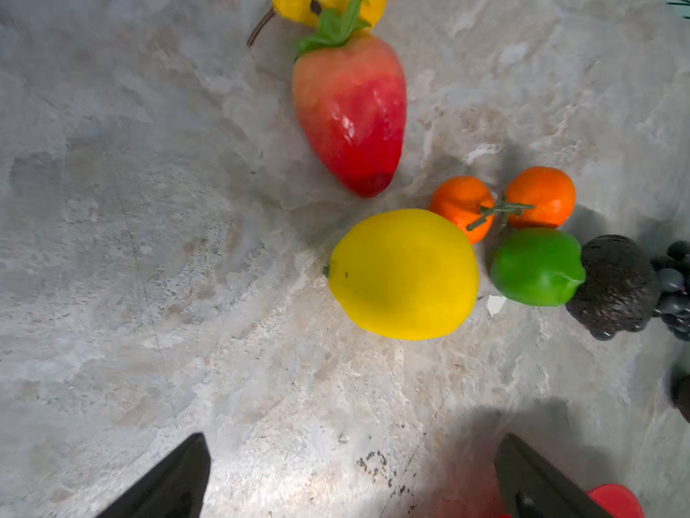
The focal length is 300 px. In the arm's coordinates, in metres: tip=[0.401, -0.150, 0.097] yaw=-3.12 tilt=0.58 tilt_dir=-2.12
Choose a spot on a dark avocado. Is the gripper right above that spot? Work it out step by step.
Dark avocado: at (614, 299)
Where the gripper would land: (298, 369)
Error right in the picture: about 0.204 m
Error up in the picture: about 0.037 m
Picture right, in the arm's axes = (cos(yaw), sin(yaw)) = (cos(-3.12), sin(-3.12)) = (-1.000, -0.022)
Picture up, in the arm's axes = (-sin(yaw), cos(yaw)) = (0.022, -1.000)
Move = error right * picture right + error up * picture up = 0.204 * (-1.000, -0.022) + 0.037 * (0.022, -1.000) = (-0.203, -0.041) m
Target = tip + move = (0.401, -0.150) + (-0.203, -0.041) = (0.198, -0.191) m
Length of the move = sqrt((-0.203)^2 + (-0.041)^2) = 0.207 m
Lined up (within 0.02 m)? 0.207 >= 0.02, so no
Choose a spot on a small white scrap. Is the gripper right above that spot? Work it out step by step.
Small white scrap: at (496, 302)
Where the gripper would land: (298, 369)
Error right in the picture: about 0.151 m
Error up in the picture: about 0.033 m
Picture right, in the arm's axes = (cos(yaw), sin(yaw)) = (cos(-3.12), sin(-3.12)) = (-1.000, -0.022)
Picture up, in the arm's axes = (-sin(yaw), cos(yaw)) = (0.022, -1.000)
Move = error right * picture right + error up * picture up = 0.151 * (-1.000, -0.022) + 0.033 * (0.022, -1.000) = (-0.150, -0.036) m
Target = tip + move = (0.401, -0.150) + (-0.150, -0.036) = (0.251, -0.186) m
Length of the move = sqrt((-0.150)^2 + (-0.036)^2) = 0.154 m
Lined up (within 0.02 m)? 0.154 >= 0.02, so no
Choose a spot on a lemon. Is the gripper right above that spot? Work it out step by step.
Lemon: at (404, 273)
Where the gripper would land: (298, 369)
Error right in the picture: about 0.038 m
Error up in the picture: about 0.052 m
Picture right, in the arm's axes = (cos(yaw), sin(yaw)) = (cos(-3.12), sin(-3.12)) = (-1.000, -0.022)
Picture up, in the arm's axes = (-sin(yaw), cos(yaw)) = (0.022, -1.000)
Move = error right * picture right + error up * picture up = 0.038 * (-1.000, -0.022) + 0.052 * (0.022, -1.000) = (-0.037, -0.053) m
Target = tip + move = (0.401, -0.150) + (-0.037, -0.053) = (0.364, -0.203) m
Length of the move = sqrt((-0.037)^2 + (-0.053)^2) = 0.065 m
Lined up (within 0.02 m)? 0.065 >= 0.02, so no
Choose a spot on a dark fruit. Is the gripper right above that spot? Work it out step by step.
Dark fruit: at (680, 249)
Where the gripper would land: (298, 369)
Error right in the picture: about 0.331 m
Error up in the picture: about 0.073 m
Picture right, in the arm's axes = (cos(yaw), sin(yaw)) = (cos(-3.12), sin(-3.12)) = (-1.000, -0.022)
Picture up, in the arm's axes = (-sin(yaw), cos(yaw)) = (0.022, -1.000)
Move = error right * picture right + error up * picture up = 0.331 * (-1.000, -0.022) + 0.073 * (0.022, -1.000) = (-0.329, -0.080) m
Target = tip + move = (0.401, -0.150) + (-0.329, -0.080) = (0.072, -0.230) m
Length of the move = sqrt((-0.329)^2 + (-0.080)^2) = 0.339 m
Lined up (within 0.02 m)? 0.339 >= 0.02, so no
